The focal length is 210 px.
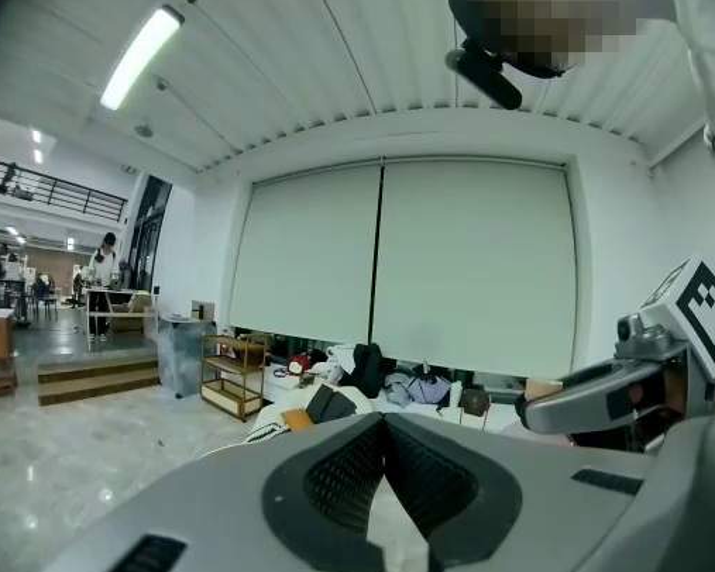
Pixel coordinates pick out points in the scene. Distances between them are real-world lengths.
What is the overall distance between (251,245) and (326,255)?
1.031 metres

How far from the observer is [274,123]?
6.226 feet

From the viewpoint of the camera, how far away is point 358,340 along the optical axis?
6.095ft

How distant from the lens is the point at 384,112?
1.698 meters

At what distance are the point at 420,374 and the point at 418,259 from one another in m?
0.943

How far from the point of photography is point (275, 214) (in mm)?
2352

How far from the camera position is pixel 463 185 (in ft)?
5.451

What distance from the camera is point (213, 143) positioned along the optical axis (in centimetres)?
210.7

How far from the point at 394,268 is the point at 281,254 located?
1.216 metres

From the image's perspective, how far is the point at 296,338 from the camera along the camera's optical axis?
2122 mm

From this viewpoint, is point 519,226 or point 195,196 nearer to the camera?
point 519,226

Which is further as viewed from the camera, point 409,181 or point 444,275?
point 409,181

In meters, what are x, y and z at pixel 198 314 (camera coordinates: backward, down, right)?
(-2.188, 0.294, -1.860)

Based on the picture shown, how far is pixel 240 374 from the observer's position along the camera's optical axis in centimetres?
160.5

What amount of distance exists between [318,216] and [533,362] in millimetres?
2347

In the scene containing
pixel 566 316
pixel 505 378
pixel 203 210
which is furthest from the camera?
pixel 203 210

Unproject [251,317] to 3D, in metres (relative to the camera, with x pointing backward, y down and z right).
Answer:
(-2.255, 0.335, -1.183)

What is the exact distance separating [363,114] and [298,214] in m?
1.182

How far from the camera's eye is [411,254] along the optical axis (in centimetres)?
176.1

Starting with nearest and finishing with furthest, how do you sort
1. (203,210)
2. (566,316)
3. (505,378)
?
1. (566,316)
2. (505,378)
3. (203,210)

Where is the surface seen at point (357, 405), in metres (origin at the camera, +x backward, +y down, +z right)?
(-1.255, 0.773, -0.011)

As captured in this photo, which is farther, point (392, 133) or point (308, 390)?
point (392, 133)

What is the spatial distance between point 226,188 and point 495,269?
317.9cm
